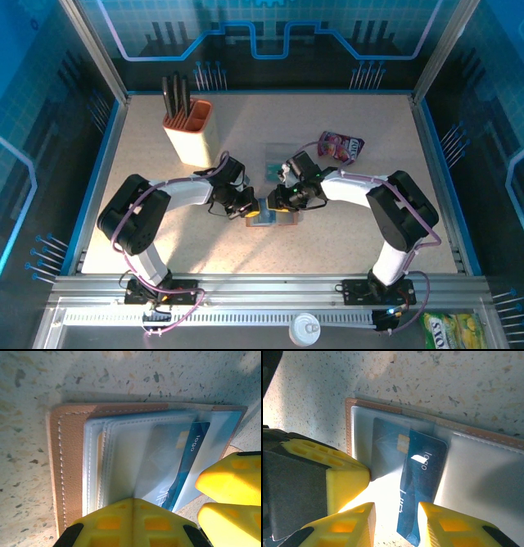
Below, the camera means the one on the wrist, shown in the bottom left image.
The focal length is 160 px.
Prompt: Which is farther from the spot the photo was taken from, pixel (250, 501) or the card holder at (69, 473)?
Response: pixel (250, 501)

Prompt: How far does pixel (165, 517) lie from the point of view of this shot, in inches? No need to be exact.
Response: 3

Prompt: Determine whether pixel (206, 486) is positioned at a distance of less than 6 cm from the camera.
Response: no

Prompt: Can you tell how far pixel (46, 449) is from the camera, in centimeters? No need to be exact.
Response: 6

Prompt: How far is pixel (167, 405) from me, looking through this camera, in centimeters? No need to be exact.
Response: 9

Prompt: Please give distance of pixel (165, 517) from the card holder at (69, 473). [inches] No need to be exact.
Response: 2

